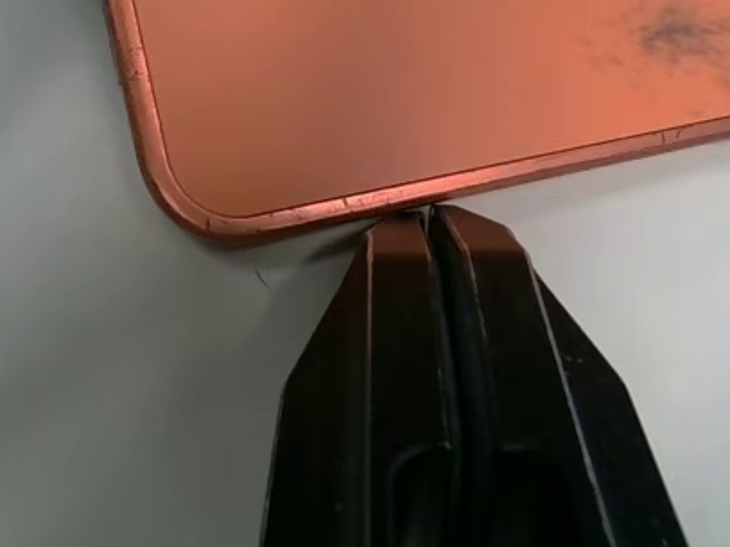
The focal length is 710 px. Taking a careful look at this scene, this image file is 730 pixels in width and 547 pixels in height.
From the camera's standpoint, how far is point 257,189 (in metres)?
0.085

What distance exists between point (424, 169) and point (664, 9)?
4.5 cm

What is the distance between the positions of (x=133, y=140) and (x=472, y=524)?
0.056m

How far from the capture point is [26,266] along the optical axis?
90 millimetres

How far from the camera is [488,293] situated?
70 mm

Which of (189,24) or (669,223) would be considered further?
(669,223)

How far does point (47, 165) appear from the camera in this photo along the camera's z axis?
0.291 ft

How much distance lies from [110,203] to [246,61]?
0.026 meters

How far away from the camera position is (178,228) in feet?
0.301

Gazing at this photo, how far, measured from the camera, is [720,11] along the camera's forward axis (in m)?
0.102

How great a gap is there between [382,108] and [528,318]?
0.036 m

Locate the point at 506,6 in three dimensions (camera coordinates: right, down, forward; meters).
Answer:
(0.020, -0.037, 0.094)

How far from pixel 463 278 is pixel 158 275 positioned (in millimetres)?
42

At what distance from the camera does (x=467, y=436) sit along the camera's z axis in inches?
2.44

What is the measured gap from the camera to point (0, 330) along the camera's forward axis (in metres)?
0.089

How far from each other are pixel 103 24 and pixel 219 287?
0.121ft

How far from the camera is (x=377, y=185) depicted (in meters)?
0.089

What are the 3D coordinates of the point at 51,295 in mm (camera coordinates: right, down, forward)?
(-40, 3, 90)

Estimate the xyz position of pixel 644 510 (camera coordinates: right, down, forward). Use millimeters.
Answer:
(22, 18, 56)

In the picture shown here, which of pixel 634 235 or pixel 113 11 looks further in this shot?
pixel 634 235

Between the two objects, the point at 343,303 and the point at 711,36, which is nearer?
the point at 343,303
